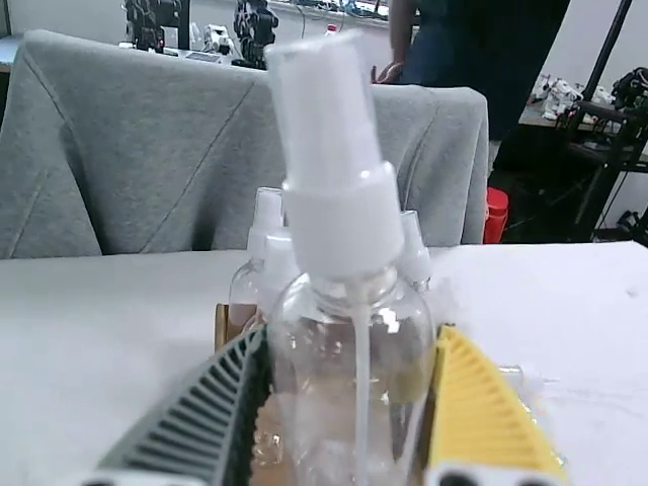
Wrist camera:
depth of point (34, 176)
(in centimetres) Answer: 46.9 centimetres.
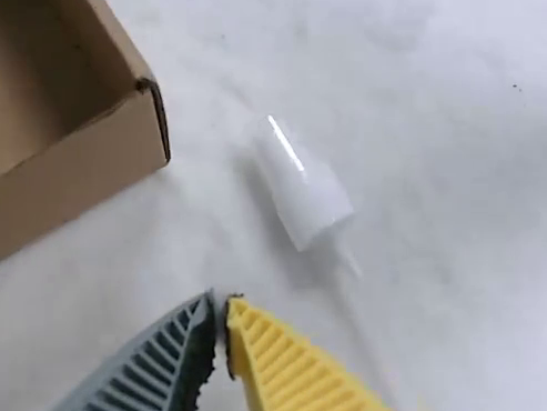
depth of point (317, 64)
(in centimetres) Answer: 21.7 centimetres.
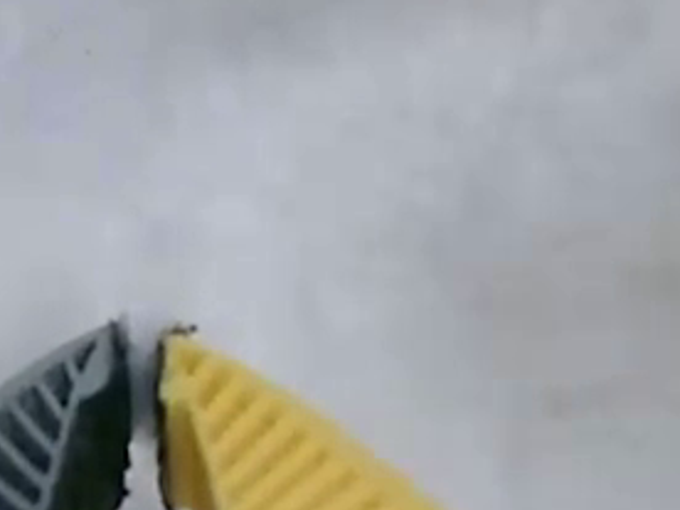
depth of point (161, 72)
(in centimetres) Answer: 16.8 centimetres.
